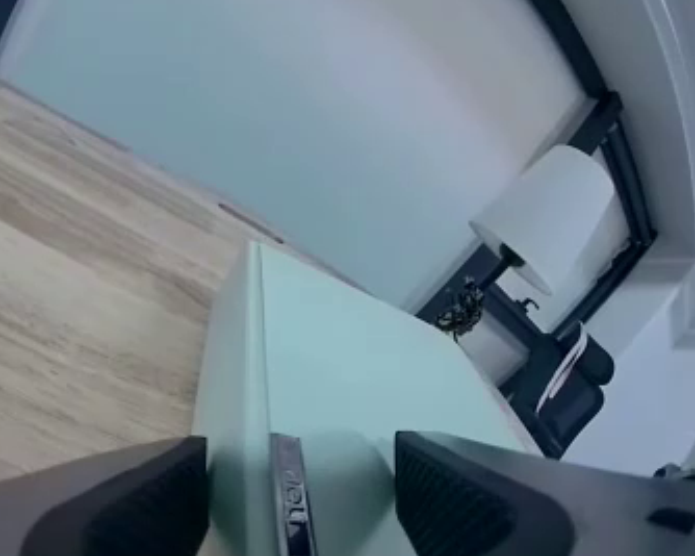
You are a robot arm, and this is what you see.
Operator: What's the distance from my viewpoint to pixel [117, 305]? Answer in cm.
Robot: Depth: 16.7 centimetres.
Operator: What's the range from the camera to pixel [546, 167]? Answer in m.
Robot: That's 0.383 metres.
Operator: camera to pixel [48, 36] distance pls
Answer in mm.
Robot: About 435 millimetres.
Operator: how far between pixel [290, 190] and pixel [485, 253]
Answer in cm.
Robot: Just about 68.8 centimetres.
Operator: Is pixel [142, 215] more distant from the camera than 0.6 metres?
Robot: no
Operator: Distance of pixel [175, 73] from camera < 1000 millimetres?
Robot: yes
